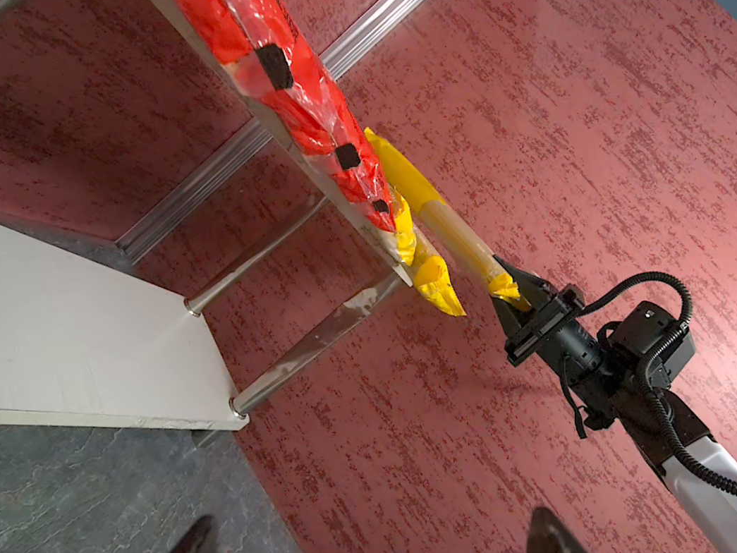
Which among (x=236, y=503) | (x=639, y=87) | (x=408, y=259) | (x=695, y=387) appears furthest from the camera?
(x=639, y=87)

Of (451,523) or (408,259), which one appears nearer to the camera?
(408,259)

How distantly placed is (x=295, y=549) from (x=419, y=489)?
190mm

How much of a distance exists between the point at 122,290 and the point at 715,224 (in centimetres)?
79.5

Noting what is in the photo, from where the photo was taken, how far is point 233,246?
806mm

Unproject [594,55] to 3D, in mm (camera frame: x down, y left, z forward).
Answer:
(-318, -348, 719)

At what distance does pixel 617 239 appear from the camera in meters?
0.689

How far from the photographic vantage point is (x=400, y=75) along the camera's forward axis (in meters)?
0.775

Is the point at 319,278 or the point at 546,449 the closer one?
the point at 546,449

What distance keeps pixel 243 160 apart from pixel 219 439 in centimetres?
42.1

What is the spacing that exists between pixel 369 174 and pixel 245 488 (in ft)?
1.680

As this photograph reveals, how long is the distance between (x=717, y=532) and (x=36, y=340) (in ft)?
1.916

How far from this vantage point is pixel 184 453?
1.930 feet

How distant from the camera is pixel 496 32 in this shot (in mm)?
752

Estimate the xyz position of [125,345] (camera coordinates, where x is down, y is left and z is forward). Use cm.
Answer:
(6.9, 25.8, 51.2)

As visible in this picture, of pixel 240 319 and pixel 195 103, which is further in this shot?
pixel 240 319

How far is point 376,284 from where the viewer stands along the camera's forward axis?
600 millimetres

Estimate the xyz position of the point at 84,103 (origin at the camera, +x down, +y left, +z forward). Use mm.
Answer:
(-190, 331, 556)

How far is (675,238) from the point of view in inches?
26.54

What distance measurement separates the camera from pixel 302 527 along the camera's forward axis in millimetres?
739

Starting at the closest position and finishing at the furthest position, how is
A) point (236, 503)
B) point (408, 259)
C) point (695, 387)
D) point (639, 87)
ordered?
1. point (408, 259)
2. point (236, 503)
3. point (695, 387)
4. point (639, 87)

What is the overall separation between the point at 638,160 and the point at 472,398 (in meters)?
0.410

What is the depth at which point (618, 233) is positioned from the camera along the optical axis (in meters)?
0.690
